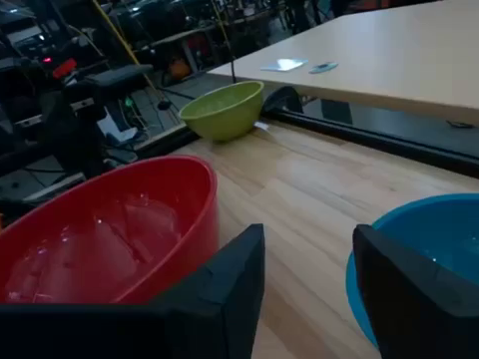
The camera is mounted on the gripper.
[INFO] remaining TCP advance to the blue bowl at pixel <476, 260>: 10 centimetres
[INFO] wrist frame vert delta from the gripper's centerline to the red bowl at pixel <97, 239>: down by 12 centimetres
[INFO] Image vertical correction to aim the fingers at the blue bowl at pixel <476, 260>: down
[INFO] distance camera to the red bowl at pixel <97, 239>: 34 centimetres
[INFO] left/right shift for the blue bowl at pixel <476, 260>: right by 13 centimetres
